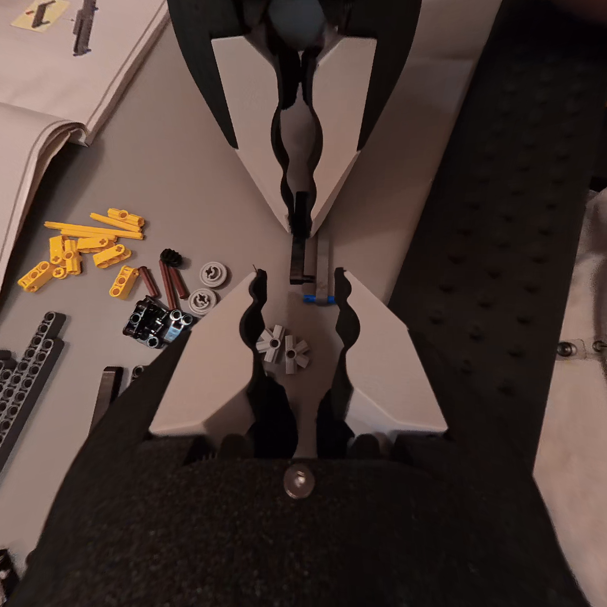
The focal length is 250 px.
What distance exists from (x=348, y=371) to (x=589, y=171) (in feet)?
0.79

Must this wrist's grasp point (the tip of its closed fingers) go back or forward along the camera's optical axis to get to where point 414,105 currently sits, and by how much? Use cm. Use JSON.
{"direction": "forward", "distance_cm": 6.5}

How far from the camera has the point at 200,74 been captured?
0.357 ft

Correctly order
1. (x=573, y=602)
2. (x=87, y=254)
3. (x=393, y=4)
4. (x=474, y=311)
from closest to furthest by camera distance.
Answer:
(x=573, y=602) → (x=393, y=4) → (x=474, y=311) → (x=87, y=254)

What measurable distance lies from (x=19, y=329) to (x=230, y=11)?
21.9 centimetres

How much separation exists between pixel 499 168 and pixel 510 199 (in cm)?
2.5

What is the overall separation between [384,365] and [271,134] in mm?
120

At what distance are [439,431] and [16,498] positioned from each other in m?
0.23

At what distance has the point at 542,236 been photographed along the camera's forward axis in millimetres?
166

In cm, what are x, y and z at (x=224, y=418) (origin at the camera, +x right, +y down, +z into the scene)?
(-2.0, 3.0, 6.5)

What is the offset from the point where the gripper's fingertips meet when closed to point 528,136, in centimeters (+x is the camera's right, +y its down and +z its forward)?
(16.3, -10.7, 3.2)

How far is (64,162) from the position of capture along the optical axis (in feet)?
0.66

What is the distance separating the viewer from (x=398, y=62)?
0.339ft

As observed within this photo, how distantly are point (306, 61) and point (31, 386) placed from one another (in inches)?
9.31

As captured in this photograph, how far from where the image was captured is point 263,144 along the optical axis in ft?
0.42

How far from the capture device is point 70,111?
0.21m

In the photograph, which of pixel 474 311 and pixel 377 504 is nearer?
pixel 377 504

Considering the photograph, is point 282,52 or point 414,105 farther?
point 414,105

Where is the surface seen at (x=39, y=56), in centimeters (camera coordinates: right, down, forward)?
(-23.1, -21.6, 22.3)

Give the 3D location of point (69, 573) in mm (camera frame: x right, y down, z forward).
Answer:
(-37, 43, 40)

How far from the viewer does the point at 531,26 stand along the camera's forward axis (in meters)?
0.21

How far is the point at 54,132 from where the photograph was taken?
18.2cm

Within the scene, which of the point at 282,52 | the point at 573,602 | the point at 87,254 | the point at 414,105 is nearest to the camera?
the point at 573,602

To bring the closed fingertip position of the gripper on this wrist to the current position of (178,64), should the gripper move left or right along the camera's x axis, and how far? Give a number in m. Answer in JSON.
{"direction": "left", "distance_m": 0.112}

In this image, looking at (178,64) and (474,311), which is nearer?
(474,311)

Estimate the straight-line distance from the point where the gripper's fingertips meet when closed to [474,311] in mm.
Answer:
105

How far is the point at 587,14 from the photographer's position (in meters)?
0.20
